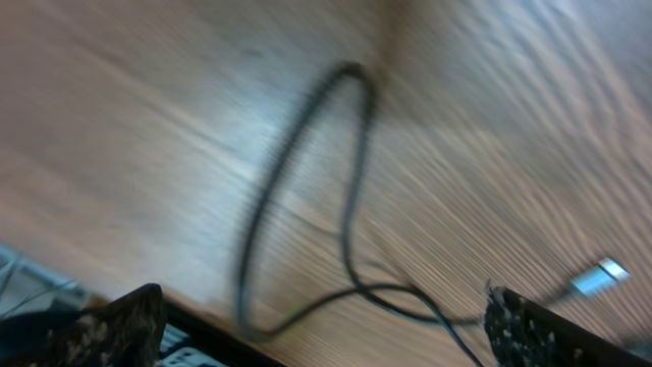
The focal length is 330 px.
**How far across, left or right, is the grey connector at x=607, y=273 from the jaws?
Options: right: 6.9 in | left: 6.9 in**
right: 6.9 in

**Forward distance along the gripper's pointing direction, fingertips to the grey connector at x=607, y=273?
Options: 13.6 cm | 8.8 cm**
8.8 cm

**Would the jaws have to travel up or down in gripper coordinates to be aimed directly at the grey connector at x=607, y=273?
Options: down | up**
down

